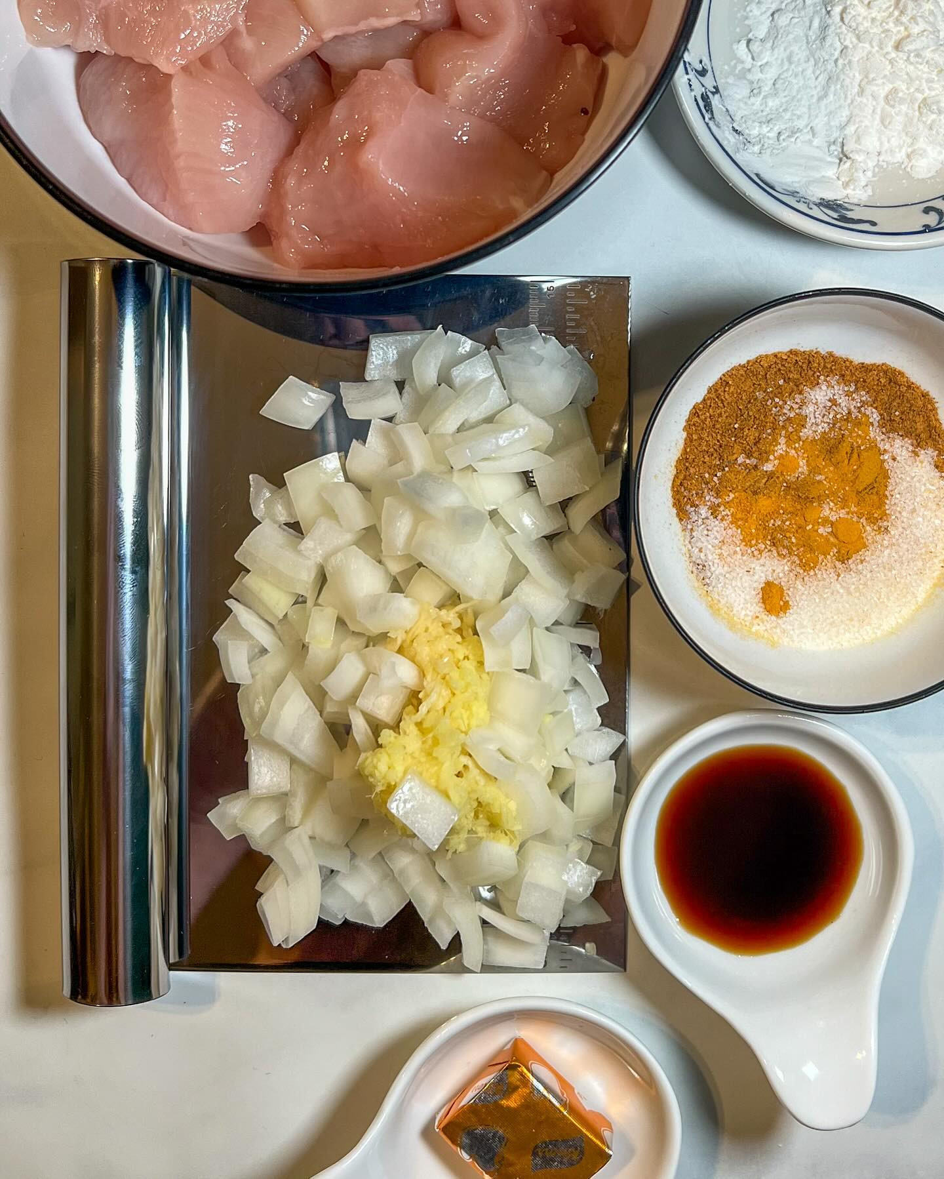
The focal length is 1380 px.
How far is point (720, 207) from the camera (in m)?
0.303
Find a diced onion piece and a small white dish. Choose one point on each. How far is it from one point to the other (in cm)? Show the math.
Diced onion piece: pixel (299, 728), depth ≈ 29.6 cm
Small white dish: pixel (815, 973), depth ≈ 30.4 cm
Difference across the image ≈ 12.5 cm
Depth difference = 30.4 - 29.6 = 0.8 cm
Straight-line distance = √(difference across the image² + depth difference²) = √(12.5² + 0.8²) = 12.5 cm
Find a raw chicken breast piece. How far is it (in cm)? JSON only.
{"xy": [395, 180], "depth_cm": 24.9}
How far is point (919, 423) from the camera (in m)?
0.293
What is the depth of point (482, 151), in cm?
25.2
